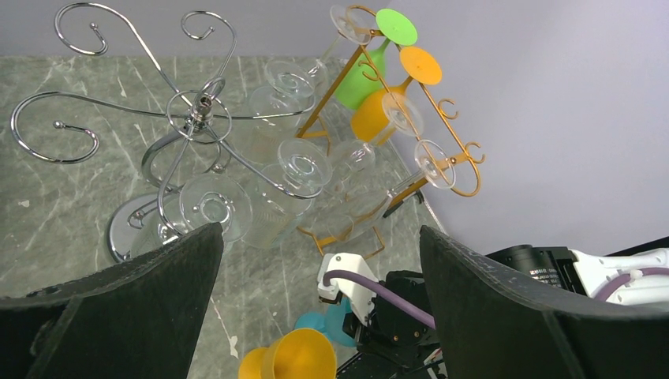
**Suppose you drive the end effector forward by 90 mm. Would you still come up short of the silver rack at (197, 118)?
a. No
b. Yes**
b. Yes

